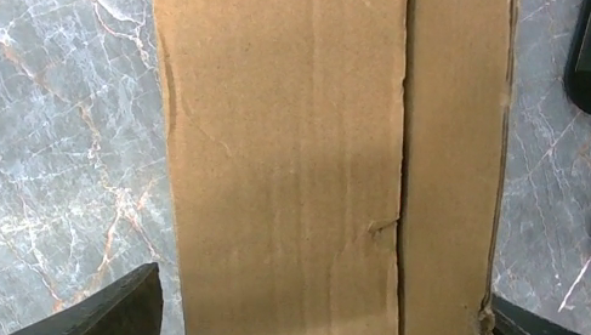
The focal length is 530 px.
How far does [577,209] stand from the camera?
0.35 m

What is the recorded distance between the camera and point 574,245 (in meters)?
0.36

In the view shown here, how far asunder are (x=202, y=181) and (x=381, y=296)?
0.05m

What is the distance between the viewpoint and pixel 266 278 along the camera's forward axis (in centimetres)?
12.2

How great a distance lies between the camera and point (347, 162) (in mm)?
116

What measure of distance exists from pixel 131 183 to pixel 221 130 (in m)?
0.21

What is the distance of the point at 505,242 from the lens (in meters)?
0.35

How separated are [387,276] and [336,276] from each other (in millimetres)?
12

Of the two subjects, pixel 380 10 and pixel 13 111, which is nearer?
pixel 380 10

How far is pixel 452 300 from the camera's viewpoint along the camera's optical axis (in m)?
0.10

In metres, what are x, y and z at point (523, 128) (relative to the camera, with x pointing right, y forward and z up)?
(0.146, 0.338, 0.025)

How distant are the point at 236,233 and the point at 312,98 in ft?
0.12

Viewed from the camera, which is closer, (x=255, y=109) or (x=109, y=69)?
(x=255, y=109)

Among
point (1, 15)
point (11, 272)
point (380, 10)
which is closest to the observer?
point (380, 10)

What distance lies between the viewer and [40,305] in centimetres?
31.1

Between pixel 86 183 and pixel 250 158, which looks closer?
pixel 250 158

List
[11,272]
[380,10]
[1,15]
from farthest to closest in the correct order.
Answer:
[11,272]
[1,15]
[380,10]

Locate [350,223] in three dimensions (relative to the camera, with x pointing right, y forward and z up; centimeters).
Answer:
(1.2, 11.8, -1.3)

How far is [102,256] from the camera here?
0.31 m

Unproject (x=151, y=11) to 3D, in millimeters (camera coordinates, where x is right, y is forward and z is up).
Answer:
(-78, 294, 84)

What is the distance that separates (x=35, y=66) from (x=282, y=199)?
229mm

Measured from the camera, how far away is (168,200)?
1.024 ft
